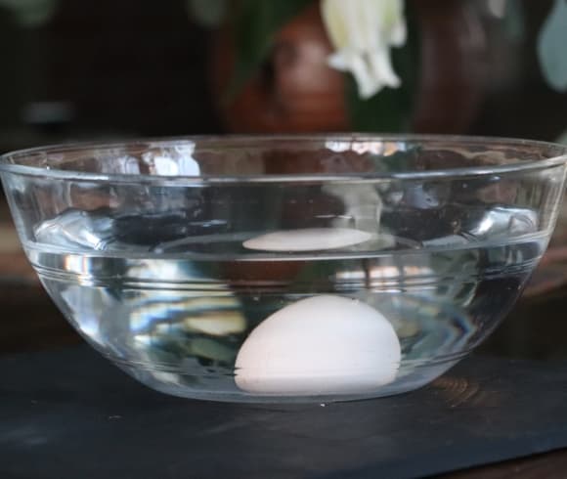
Question: I need the length of the white egg seen at (x=320, y=350). Give it in cm. Tell me briefly.
Answer: Roughly 5.6cm.

